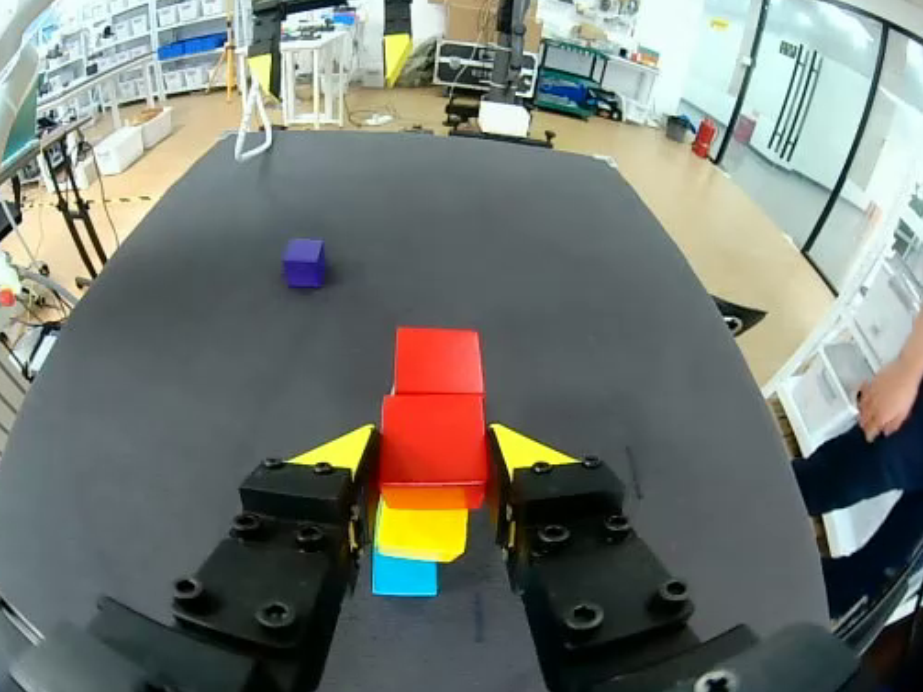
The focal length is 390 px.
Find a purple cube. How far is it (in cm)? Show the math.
Location: (307, 252)
Opposite edges: (304, 239), (304, 287)
Apparent size = 287 − 239 = 48 px
Real size ≈ 4.0 cm
Depth = focal length × real size / apparent size = 390 × 4.0 / 48 = 32.5 cm
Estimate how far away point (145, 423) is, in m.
0.200
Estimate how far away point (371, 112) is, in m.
2.924
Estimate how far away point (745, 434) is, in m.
0.242
